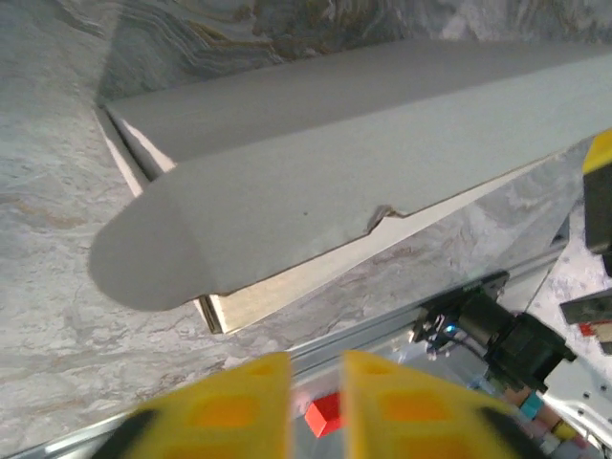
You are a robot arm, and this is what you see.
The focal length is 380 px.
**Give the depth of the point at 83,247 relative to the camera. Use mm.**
About 197 mm from the camera.

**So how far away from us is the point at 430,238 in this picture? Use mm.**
I'd say 400 mm.

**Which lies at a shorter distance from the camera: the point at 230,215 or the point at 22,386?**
The closer one is the point at 230,215.

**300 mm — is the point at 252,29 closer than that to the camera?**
yes

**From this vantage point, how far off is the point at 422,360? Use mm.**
It's 582 mm away.

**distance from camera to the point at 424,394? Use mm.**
The point at 424,394 sits about 70 mm away.

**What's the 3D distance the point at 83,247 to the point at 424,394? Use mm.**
Looks like 191 mm.

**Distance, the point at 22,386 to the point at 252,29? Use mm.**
242 mm

